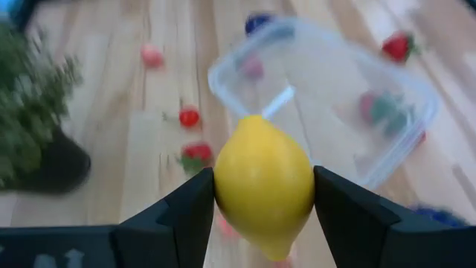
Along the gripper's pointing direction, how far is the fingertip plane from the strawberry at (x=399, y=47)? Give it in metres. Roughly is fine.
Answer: 0.22 metres.
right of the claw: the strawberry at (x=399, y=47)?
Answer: Yes.
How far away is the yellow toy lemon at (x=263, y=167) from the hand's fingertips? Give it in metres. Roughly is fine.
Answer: 0.02 metres.
